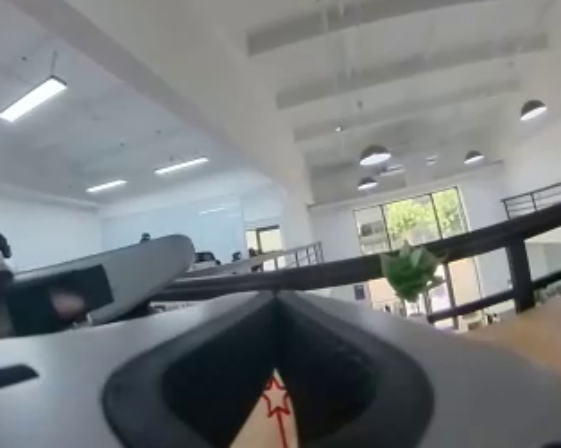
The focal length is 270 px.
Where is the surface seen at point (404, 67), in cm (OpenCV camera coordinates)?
(218.7, -262.9, 393.2)

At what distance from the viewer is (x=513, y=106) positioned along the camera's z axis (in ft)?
16.370

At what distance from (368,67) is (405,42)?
0.784 metres

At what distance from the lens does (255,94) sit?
11.539ft

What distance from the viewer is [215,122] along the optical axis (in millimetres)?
2124

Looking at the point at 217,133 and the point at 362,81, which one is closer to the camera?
the point at 217,133

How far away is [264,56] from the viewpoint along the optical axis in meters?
3.357

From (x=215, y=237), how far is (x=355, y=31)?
15.873ft

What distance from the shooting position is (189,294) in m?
1.008

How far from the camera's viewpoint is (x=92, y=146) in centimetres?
512.3

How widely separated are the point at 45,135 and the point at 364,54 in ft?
20.555

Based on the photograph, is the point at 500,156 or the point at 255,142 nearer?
the point at 255,142

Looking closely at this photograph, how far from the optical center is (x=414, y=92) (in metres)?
4.707

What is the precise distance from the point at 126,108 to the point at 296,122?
338.6cm

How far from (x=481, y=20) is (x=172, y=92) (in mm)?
4604

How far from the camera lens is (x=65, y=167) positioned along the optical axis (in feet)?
18.004

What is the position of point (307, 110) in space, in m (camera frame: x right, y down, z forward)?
(0.542, -2.218, 4.980)

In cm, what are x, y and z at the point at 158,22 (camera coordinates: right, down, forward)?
(-80.5, -126.8, 134.6)

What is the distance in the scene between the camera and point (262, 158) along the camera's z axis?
11.102 ft

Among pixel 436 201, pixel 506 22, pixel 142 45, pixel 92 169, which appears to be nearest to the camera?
pixel 142 45

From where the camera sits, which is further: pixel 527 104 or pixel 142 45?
pixel 527 104

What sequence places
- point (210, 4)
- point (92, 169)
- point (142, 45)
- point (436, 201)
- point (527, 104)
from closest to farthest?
point (142, 45), point (210, 4), point (527, 104), point (92, 169), point (436, 201)

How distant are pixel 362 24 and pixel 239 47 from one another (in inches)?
64.98
